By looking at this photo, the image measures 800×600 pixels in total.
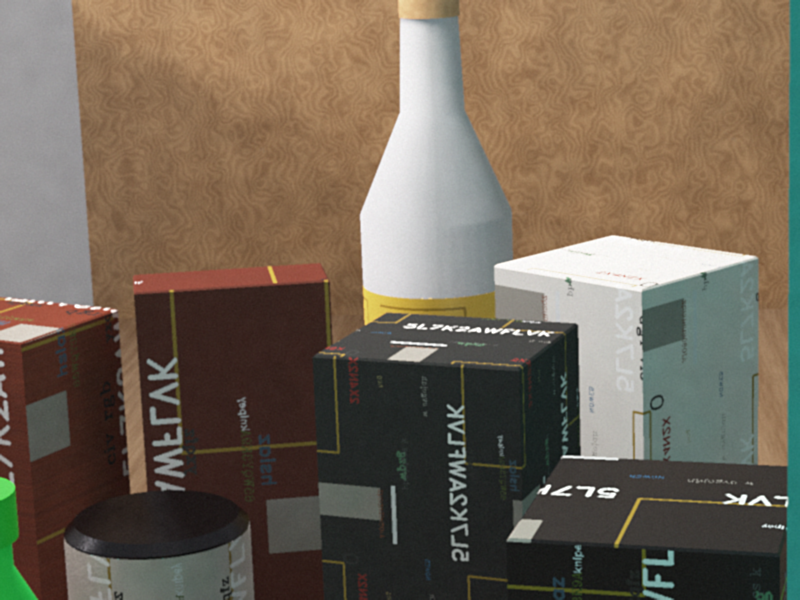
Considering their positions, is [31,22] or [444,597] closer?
[444,597]

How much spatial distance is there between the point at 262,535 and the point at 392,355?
26.1 centimetres

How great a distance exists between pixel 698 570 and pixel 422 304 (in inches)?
18.45

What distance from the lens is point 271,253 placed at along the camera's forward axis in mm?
1633

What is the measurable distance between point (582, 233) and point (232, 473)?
72.2 centimetres

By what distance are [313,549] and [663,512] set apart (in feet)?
1.244

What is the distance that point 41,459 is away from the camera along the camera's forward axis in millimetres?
904

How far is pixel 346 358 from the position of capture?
69.9 cm

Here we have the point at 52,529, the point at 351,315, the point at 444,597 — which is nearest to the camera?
the point at 444,597

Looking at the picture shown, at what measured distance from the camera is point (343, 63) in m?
1.594

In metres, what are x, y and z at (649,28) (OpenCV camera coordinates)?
(0.189, -0.205, 1.566)

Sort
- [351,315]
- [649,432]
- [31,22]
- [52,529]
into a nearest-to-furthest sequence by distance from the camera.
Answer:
1. [649,432]
2. [52,529]
3. [351,315]
4. [31,22]

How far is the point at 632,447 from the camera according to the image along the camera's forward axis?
822mm

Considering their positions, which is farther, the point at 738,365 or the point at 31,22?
the point at 31,22

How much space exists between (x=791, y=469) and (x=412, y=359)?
39.8cm

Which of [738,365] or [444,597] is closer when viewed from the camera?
[444,597]

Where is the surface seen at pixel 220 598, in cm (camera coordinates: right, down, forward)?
(-7.0, 11.6, 80.8)

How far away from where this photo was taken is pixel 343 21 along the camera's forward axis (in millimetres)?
1586

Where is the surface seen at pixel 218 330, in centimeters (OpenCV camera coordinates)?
(-8.0, 1.3, 91.4)

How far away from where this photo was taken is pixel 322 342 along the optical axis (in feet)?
3.024

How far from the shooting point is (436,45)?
3.306 ft

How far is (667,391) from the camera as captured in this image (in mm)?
824

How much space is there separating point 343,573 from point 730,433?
0.701ft
